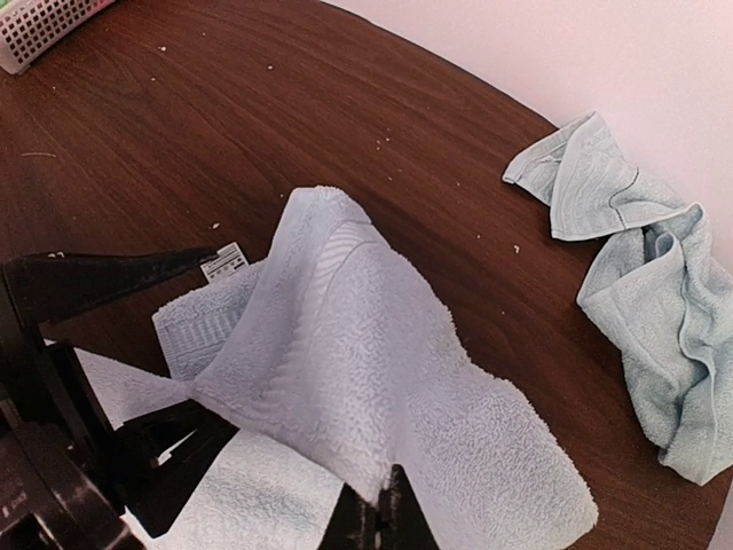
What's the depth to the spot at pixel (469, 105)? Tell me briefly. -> It's 33.8 centimeters away.
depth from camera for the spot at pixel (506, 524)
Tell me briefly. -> Roughly 14.7 centimeters.
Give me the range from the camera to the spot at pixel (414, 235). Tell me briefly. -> About 27.7 centimeters.
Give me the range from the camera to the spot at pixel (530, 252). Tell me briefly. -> 28.4 centimeters, roughly.
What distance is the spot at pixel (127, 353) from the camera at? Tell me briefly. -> Depth: 22.1 centimeters.
